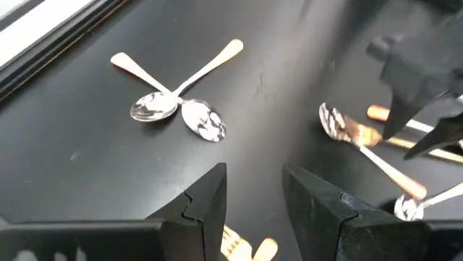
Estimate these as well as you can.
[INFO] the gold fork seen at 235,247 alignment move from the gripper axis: Left: 1 cm; down: 15 cm.
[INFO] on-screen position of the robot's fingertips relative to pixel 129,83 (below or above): Below.
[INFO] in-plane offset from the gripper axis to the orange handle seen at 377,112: Right: 20 cm; down: 3 cm.
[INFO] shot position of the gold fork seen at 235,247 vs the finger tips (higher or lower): Lower.
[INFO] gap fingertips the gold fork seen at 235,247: 18 cm.
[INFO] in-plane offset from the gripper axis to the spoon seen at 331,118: Right: 12 cm; down: 4 cm.
